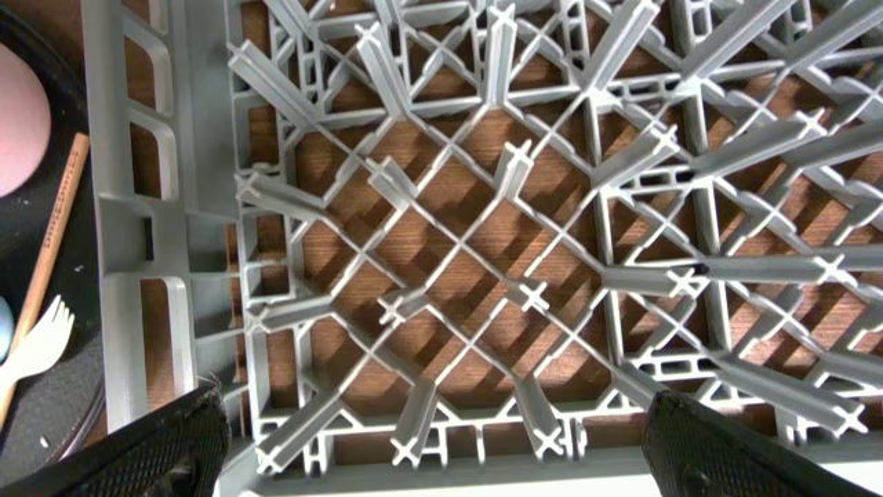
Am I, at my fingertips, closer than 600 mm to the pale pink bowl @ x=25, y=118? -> Yes
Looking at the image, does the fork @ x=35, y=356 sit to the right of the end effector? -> No
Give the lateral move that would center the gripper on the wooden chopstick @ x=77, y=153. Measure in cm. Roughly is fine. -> Left by 22 cm
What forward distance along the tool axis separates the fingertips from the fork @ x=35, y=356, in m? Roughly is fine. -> 0.15 m
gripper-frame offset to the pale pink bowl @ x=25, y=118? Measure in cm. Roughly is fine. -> Left by 24 cm, up by 3 cm, forward by 19 cm
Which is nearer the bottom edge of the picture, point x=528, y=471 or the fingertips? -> Point x=528, y=471
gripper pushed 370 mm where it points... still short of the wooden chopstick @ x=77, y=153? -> No
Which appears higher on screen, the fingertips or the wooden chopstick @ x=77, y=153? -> The wooden chopstick @ x=77, y=153
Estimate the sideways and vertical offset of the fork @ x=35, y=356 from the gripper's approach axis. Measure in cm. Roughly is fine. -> Left by 25 cm, down by 10 cm
